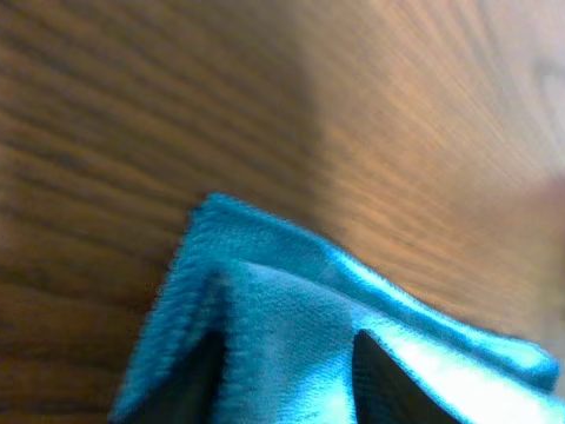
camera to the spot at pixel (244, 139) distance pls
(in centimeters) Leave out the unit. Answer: 10.1
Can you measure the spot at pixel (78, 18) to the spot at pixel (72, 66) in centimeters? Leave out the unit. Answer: 1.0
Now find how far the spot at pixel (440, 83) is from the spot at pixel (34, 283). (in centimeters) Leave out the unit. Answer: 16.4
